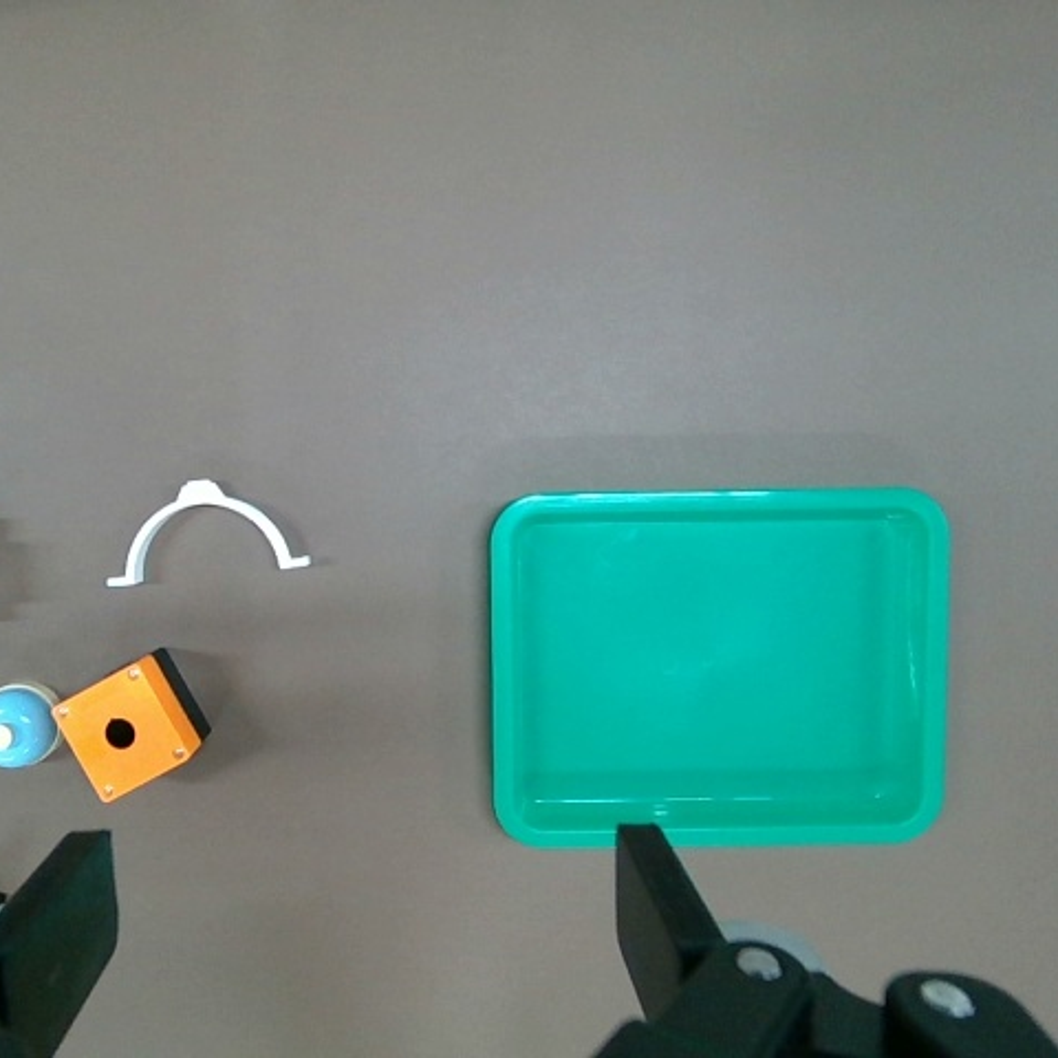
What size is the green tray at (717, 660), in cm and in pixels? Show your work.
Real size ≈ 32.7 cm
Edge pixels: (494, 671), (946, 664)
Apparent size = √((946 − 494)² + (671 − 664)²) = 452 px
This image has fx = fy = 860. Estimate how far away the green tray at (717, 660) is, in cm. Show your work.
Distance from the camera = focal length × real size / apparent size = 860 × 32.7 / 452 = 62.2 cm
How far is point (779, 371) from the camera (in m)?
0.63
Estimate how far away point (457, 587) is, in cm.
64.4
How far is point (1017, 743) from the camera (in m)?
0.64
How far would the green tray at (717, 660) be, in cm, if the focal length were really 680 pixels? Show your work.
Distance from the camera = focal length × real size / apparent size = 680 × 32.7 / 452 = 49.2 cm
